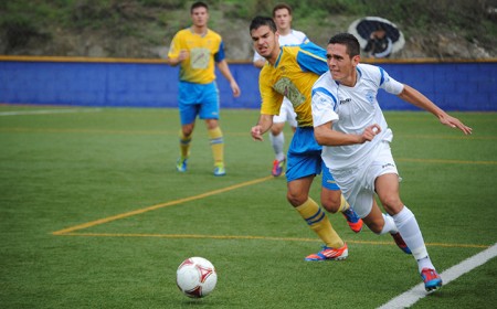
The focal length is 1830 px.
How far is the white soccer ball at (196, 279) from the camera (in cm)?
1132.8
